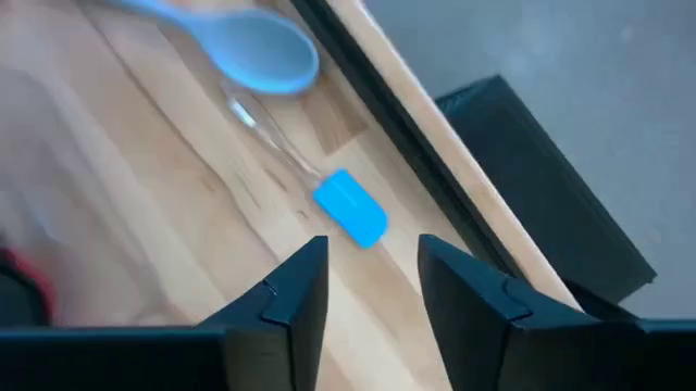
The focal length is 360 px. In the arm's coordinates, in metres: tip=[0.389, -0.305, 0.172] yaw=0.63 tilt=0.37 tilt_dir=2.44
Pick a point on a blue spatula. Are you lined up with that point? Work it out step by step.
Blue spatula: at (352, 209)
Spot straight below the gripper: (380, 218)
Gap right in the picture ≈ -0.021 m
Gap up in the picture ≈ 0.007 m
Picture right, in the arm's axes = (cos(yaw), sin(yaw)) = (cos(0.63), sin(0.63)) = (0.808, 0.589)
Picture up, in the arm's axes = (-sin(yaw), cos(yaw)) = (-0.589, 0.808)
Move = gap right × picture right + gap up × picture up = -0.021 × (0.808, 0.589) + 0.007 × (-0.589, 0.808) = (-0.021, -0.007) m
New position = tip + move = (0.389, -0.305) + (-0.021, -0.007) = (0.368, -0.312) m
Length of the move = √((-0.021)² + (-0.007)²) = 0.022 m
Lined up (within 0.02 m)? 0.022 ≥ 0.02, so no
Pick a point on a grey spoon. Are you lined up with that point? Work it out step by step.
Grey spoon: at (245, 46)
Spot straight below the gripper: (380, 218)
Gap right in the picture ≈ -0.099 m
Gap up in the picture ≈ 0.126 m
Picture right, in the arm's axes = (cos(yaw), sin(yaw)) = (cos(0.63), sin(0.63)) = (0.808, 0.589)
Picture up, in the arm's axes = (-sin(yaw), cos(yaw)) = (-0.589, 0.808)
Move = gap right × picture right + gap up × picture up = -0.099 × (0.808, 0.589) + 0.126 × (-0.589, 0.808) = (-0.154, 0.043) m
New position = tip + move = (0.389, -0.305) + (-0.154, 0.043) = (0.235, -0.262) m
Length of the move = √((-0.154)² + 0.043²) = 0.160 m
Lined up (within 0.02 m)? 0.160 ≥ 0.02, so no
